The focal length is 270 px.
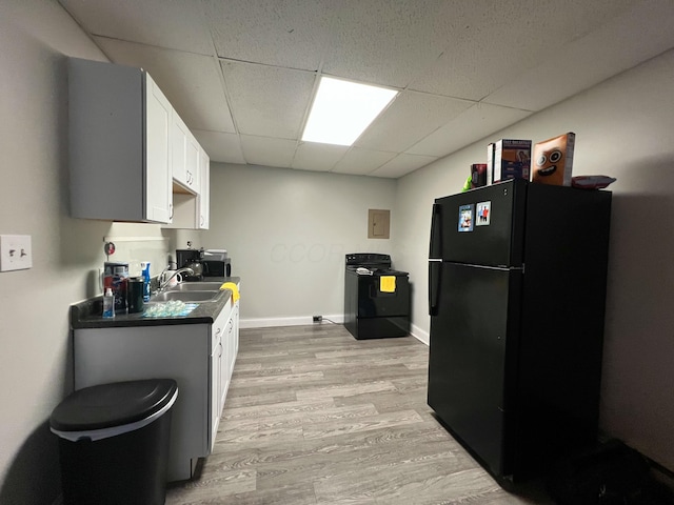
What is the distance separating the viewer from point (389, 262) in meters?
4.32

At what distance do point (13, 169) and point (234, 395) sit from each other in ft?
6.54

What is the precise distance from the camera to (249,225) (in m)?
3.88

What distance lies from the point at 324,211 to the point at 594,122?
9.96ft

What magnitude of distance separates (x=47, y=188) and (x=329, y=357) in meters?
2.63

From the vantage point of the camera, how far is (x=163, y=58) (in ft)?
5.17

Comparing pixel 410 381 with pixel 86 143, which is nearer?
pixel 86 143

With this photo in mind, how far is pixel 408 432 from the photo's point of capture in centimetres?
188

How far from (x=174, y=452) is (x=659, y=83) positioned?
329cm

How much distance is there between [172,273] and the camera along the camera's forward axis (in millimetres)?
2445

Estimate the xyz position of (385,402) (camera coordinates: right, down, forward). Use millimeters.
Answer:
(402, 1233, 2213)

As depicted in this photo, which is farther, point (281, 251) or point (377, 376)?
point (281, 251)

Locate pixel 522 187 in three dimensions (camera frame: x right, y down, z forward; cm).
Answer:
(95, -33, 137)

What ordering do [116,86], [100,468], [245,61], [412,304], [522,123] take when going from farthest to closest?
[412,304], [522,123], [245,61], [116,86], [100,468]

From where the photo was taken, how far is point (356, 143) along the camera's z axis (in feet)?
9.43

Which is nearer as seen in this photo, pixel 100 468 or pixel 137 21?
pixel 100 468

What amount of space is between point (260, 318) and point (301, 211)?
169cm

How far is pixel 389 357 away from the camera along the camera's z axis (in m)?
3.09

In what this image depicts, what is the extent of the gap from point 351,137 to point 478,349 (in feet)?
7.17

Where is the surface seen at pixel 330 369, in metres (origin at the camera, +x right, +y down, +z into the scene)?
(-0.07, 1.20, 2.74)

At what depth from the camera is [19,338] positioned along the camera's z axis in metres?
1.05

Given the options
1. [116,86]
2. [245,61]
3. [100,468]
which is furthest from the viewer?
[245,61]

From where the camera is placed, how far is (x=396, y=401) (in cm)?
223
